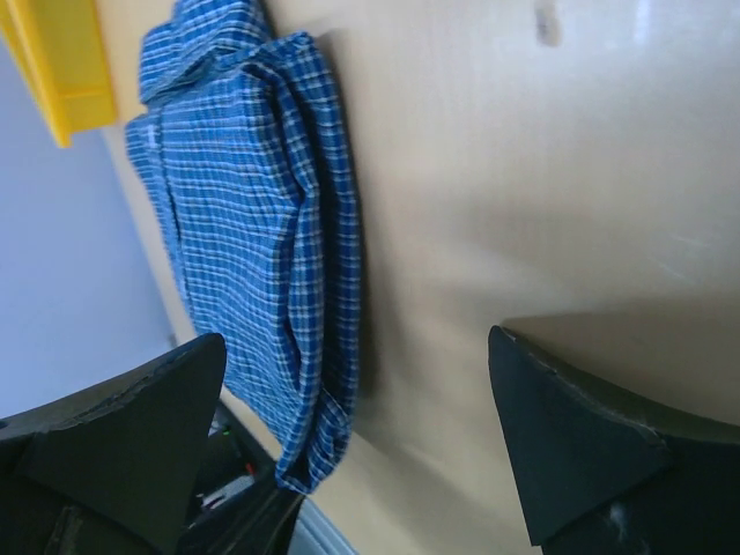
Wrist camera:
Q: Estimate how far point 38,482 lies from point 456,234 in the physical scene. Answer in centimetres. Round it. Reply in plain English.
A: Somewhere around 13 cm.
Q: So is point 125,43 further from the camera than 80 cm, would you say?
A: No
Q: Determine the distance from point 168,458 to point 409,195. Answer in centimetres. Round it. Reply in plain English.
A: Estimated: 11 cm.
